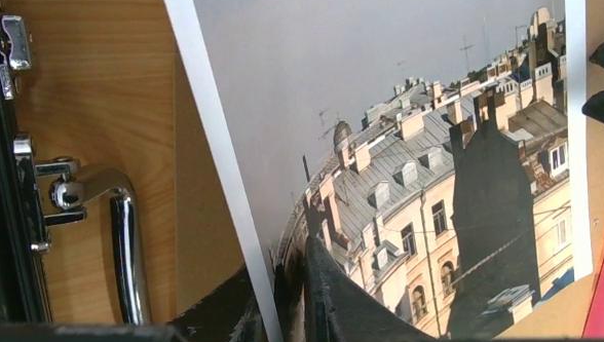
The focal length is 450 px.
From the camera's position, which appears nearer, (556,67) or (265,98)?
(265,98)

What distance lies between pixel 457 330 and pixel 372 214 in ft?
0.364

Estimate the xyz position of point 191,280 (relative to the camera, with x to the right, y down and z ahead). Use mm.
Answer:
(-48, 48, 189)

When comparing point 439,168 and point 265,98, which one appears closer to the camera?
point 265,98

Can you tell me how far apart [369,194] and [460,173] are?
2.46 inches

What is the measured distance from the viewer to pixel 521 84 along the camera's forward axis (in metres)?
0.261

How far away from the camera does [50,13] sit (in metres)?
0.148

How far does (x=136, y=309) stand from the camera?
171 mm

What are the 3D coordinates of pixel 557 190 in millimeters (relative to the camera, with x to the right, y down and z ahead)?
(171, 13, 298)

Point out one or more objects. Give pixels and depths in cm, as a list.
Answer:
- chrome handle [123, 241]: 16.6 cm

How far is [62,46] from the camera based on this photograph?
0.497ft

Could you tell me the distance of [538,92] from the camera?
0.269 metres

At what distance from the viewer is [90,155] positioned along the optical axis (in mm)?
162

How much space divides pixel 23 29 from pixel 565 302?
0.370 m

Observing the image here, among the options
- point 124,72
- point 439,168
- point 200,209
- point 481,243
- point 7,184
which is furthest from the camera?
point 481,243

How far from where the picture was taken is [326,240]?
21.8cm

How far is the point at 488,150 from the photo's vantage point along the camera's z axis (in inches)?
10.20
